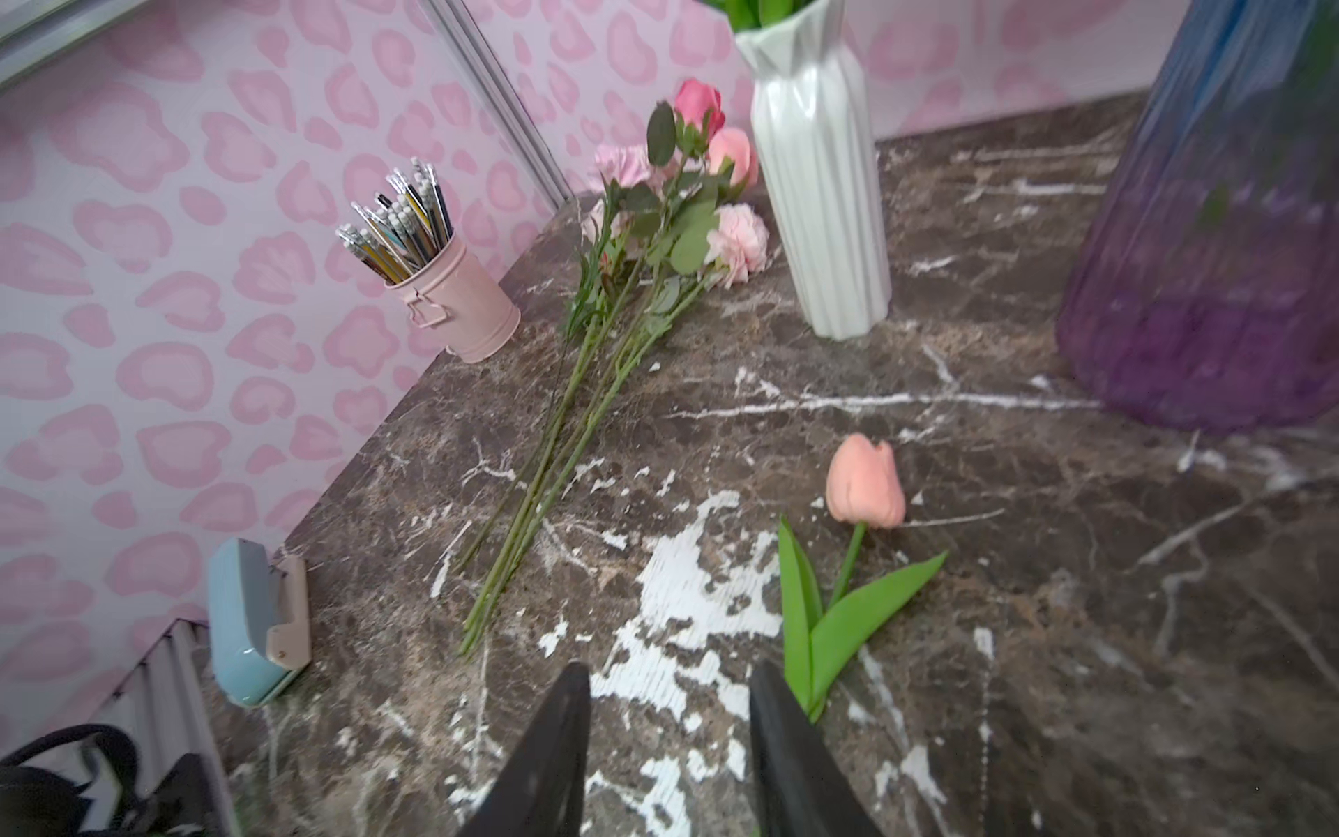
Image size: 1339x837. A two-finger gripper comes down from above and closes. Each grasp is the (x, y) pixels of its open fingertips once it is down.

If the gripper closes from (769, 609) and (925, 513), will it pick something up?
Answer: Yes

